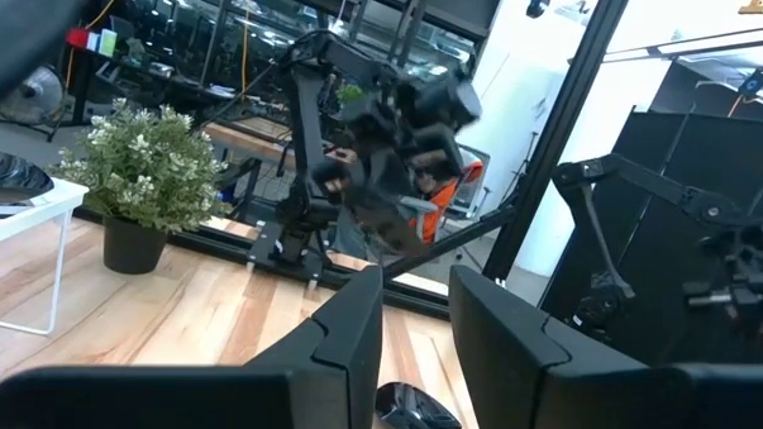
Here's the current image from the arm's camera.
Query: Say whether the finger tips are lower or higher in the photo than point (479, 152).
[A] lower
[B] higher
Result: A
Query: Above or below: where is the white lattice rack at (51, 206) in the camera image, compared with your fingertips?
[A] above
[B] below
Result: A
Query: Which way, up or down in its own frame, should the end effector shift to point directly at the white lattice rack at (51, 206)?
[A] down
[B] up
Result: A
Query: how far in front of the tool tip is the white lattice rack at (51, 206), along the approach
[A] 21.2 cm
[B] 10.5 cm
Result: A
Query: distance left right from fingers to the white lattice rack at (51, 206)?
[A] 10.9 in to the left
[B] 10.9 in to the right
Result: A
